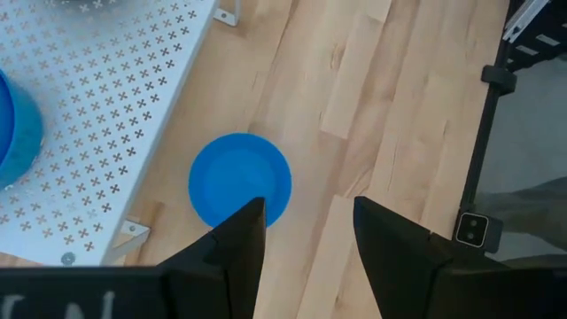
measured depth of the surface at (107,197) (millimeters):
229
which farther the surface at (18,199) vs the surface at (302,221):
surface at (302,221)
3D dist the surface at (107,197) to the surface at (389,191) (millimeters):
349
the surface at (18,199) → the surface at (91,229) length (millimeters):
58
